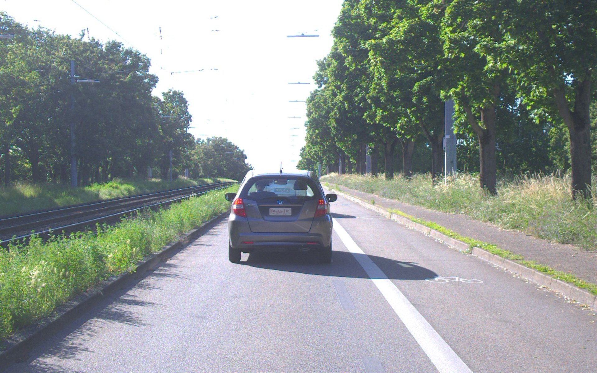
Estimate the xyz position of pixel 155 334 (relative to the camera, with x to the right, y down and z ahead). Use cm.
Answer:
(-131, 141, 990)

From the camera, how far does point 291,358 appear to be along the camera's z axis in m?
8.61

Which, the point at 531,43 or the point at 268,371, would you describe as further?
the point at 531,43

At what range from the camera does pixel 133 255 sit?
46.1ft

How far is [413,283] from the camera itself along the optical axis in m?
14.4

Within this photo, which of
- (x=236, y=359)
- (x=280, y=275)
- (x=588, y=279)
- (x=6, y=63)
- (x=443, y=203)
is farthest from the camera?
(x=6, y=63)

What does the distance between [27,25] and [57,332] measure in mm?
53482

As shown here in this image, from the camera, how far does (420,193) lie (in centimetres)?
4355

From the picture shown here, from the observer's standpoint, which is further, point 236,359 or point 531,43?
point 531,43

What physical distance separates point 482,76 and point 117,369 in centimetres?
2323

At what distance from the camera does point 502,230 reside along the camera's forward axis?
79.6ft

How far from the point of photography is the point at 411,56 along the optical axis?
30.5m

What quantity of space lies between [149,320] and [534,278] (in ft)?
21.9

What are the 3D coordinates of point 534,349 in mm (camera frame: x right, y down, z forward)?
(2074, 1444, 9276)

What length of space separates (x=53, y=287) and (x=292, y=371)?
3.28m

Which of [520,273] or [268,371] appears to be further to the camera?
[520,273]

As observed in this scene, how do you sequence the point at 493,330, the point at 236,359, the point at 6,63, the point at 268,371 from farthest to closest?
1. the point at 6,63
2. the point at 493,330
3. the point at 236,359
4. the point at 268,371

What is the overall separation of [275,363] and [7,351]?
2.07 meters

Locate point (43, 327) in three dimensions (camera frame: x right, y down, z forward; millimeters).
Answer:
(-2228, 1270, 9388)

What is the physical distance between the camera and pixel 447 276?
15492mm

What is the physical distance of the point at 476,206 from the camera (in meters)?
33.3

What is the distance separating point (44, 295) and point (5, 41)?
51505mm

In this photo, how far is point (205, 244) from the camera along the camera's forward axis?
69.6 feet
